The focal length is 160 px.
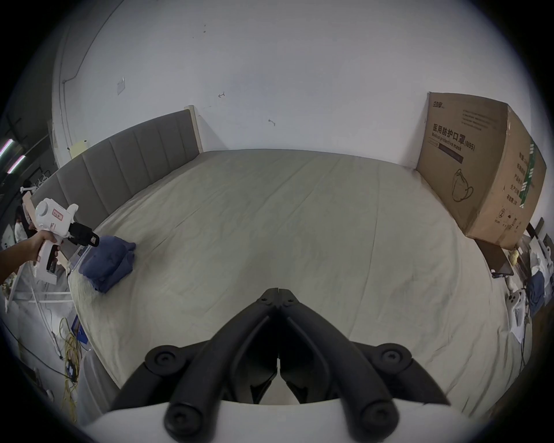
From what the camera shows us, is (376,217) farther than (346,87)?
No

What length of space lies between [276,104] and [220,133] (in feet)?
1.49

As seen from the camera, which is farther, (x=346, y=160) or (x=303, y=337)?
(x=346, y=160)

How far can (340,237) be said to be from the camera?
1.184 ft

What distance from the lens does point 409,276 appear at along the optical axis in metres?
0.26

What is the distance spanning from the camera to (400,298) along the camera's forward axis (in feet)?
0.75

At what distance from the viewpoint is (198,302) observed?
0.26 metres

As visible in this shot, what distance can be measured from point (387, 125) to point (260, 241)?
3.047ft

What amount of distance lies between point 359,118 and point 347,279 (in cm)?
86.8

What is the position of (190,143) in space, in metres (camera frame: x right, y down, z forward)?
(-0.611, -0.555, 0.983)

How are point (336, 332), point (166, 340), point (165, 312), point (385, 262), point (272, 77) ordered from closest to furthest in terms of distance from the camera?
point (336, 332), point (166, 340), point (165, 312), point (385, 262), point (272, 77)

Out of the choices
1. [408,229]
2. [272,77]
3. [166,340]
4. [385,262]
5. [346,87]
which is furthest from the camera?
[272,77]

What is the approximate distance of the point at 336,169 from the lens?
66.3 centimetres

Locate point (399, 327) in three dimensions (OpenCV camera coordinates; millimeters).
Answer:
(207, 179, 188)

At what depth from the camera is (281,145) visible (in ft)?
3.16

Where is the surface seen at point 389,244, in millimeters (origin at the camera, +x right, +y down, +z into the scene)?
(268, 53, 331)

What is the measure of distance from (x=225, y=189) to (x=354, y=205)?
0.44 metres

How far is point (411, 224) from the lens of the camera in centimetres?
37.6

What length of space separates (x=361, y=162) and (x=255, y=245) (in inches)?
28.16

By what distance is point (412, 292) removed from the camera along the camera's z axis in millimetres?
230

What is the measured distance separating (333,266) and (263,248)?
152 mm

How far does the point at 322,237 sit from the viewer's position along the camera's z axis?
36.4 centimetres

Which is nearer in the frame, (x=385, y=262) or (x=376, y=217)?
(x=385, y=262)
